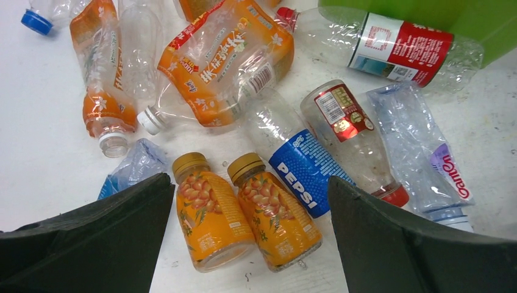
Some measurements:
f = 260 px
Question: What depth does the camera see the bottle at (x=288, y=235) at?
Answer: around 9.3in

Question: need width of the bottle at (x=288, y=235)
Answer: around 2.0in

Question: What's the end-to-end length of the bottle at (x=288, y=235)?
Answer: around 4.6in

